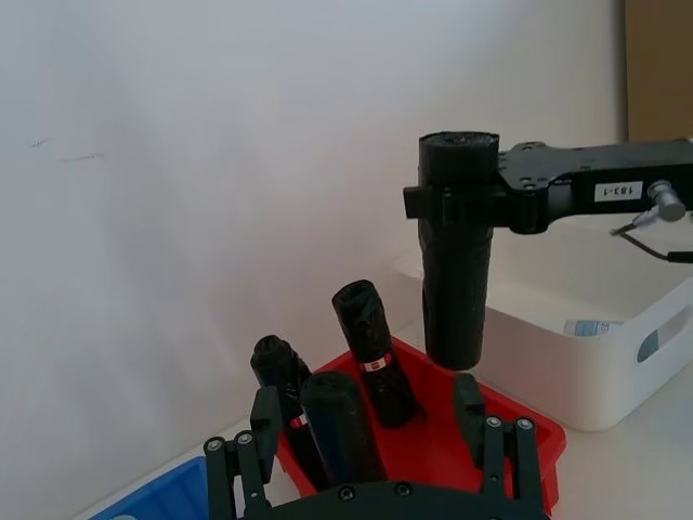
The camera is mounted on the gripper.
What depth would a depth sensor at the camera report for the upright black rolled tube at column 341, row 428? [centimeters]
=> I'd estimate 27.7cm.
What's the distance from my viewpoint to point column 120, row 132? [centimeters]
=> It's about 42.7cm away.
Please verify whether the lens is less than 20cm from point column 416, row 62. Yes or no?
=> No.
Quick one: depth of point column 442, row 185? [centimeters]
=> I'd estimate 23.7cm.
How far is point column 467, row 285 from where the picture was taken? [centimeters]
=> Estimated at 26.3cm.
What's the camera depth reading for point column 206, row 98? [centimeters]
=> Around 46.2cm.
